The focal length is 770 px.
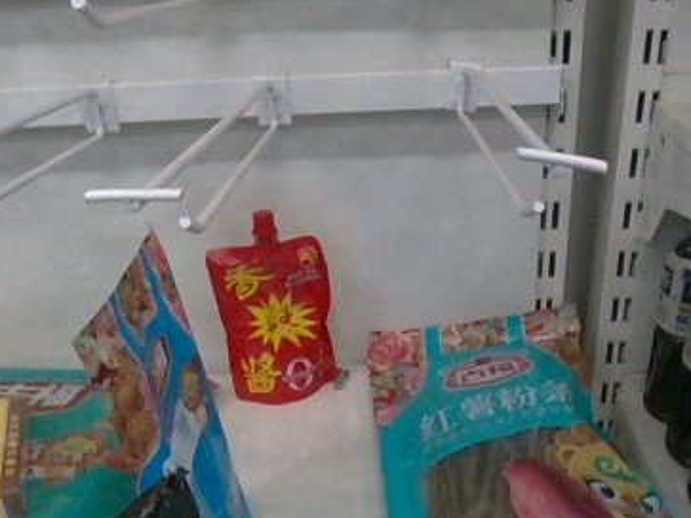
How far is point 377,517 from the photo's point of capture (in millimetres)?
548

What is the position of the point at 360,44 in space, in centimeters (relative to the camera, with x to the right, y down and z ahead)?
(1.3, -16.7, 62.1)

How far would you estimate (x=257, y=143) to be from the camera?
65.3 cm

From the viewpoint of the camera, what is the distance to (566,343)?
0.68 m

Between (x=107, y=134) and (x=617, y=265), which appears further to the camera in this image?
(x=617, y=265)

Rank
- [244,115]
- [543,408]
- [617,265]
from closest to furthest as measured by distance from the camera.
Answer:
[543,408], [244,115], [617,265]

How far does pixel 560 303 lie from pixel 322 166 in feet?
0.87

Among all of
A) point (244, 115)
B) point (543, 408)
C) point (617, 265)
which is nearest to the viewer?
point (543, 408)

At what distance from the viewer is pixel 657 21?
61.9 cm

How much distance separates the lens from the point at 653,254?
69.7 cm

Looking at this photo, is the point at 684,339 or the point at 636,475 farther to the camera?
the point at 684,339

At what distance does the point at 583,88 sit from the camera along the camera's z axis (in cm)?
66.3

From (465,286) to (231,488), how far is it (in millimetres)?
311

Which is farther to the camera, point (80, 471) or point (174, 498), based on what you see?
point (80, 471)

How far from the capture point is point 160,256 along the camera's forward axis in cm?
48.1

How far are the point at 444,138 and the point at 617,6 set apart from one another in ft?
0.59

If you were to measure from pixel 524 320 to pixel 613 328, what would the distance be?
0.330 feet

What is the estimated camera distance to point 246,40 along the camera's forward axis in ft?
2.03

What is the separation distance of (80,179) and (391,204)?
259 mm

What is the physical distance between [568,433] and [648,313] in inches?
9.46

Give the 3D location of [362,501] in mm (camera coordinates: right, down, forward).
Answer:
(12, 183, 564)

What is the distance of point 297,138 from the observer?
0.66 meters

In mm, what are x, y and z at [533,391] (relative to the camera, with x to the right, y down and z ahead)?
(150, 106, 593)
